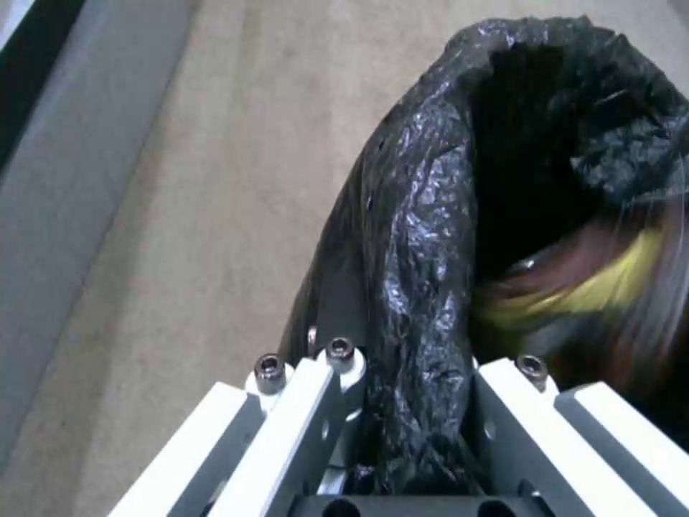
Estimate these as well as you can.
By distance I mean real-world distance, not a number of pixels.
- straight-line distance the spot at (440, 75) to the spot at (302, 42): 73.2cm
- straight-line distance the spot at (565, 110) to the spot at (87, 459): 55.4cm
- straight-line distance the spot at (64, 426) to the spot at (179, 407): 14.7cm
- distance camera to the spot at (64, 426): 45.0cm
